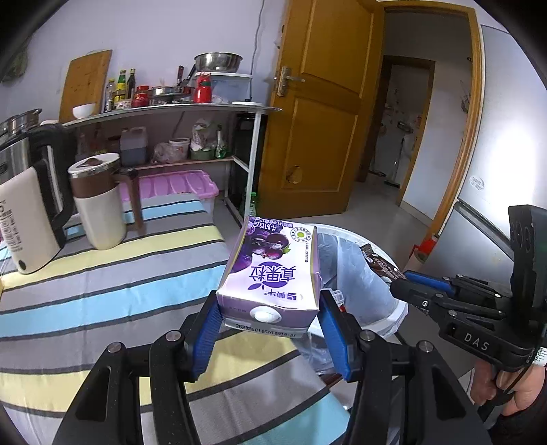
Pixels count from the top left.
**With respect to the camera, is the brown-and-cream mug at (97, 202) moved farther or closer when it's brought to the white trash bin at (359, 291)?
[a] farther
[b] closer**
a

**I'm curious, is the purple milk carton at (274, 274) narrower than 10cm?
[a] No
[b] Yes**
b

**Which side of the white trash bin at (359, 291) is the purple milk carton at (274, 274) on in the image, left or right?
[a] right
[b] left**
b

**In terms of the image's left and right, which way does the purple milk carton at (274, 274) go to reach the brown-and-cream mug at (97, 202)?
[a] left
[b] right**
a

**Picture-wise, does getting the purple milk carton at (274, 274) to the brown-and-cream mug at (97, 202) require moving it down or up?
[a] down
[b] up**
b

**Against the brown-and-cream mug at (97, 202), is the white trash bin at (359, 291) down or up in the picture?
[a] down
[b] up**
a

